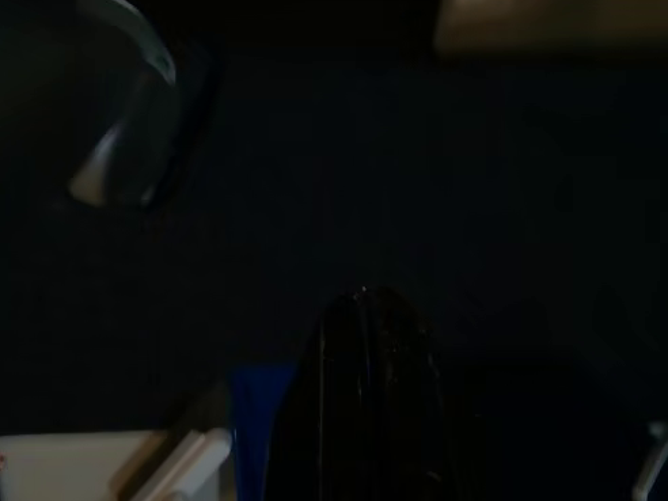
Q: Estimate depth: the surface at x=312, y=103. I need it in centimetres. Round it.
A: 60 centimetres
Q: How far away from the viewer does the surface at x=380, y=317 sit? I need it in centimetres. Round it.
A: 9 centimetres
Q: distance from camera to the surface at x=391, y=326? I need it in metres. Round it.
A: 0.09 metres
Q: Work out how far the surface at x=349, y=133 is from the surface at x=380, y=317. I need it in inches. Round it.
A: 22 inches
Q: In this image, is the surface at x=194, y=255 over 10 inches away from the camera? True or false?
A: true
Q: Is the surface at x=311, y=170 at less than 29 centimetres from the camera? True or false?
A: false
